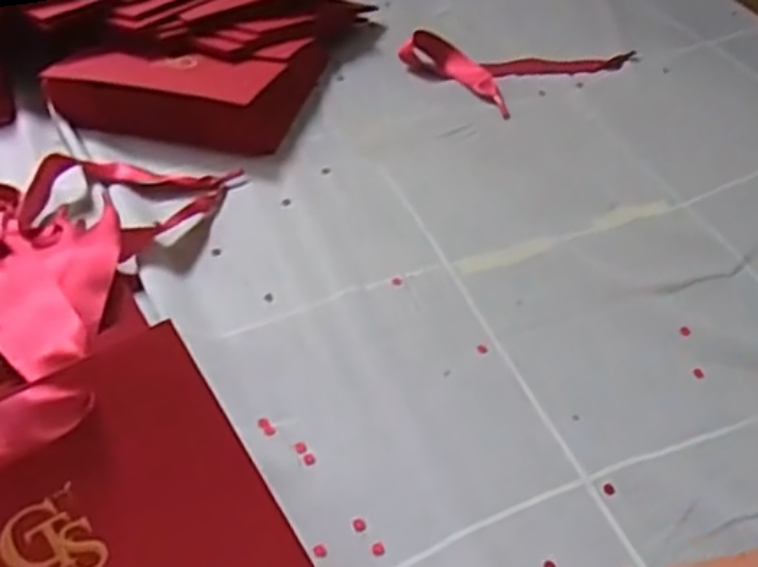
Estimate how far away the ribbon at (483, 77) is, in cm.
63.7
